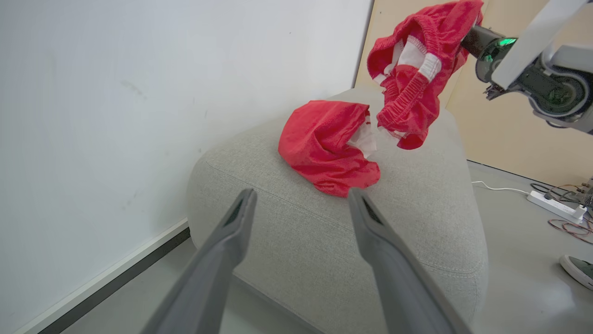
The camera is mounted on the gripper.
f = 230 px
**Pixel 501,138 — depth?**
approximately 1213 mm

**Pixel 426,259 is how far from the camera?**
approximately 302 mm

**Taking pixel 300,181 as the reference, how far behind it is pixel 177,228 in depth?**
approximately 236 mm

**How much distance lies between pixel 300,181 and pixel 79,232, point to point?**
approximately 431 mm

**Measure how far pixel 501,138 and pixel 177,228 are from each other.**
approximately 1634 mm

